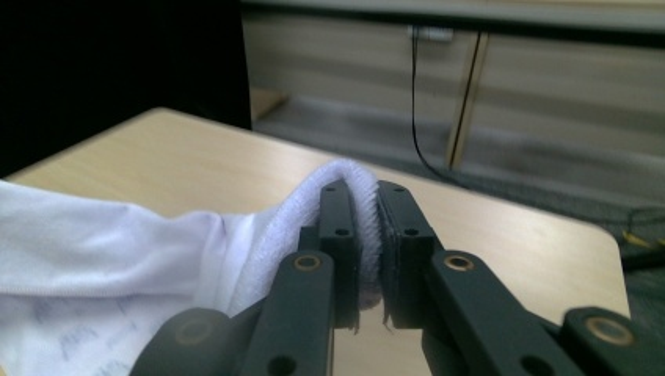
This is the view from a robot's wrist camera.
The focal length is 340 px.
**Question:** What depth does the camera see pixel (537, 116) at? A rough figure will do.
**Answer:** about 52 inches

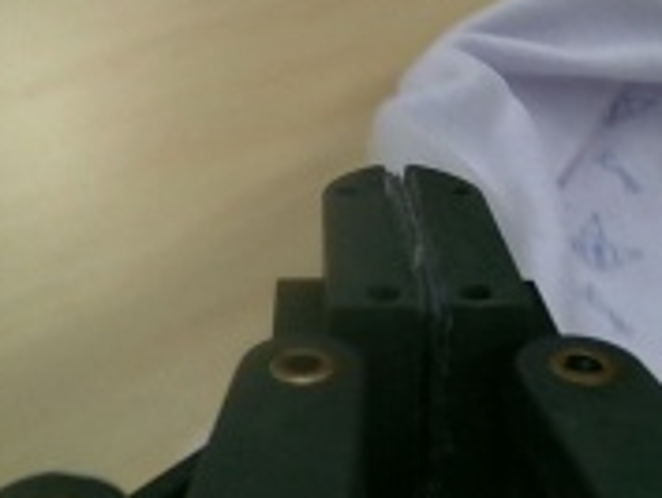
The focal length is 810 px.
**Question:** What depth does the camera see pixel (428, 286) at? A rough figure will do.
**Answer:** about 3 inches

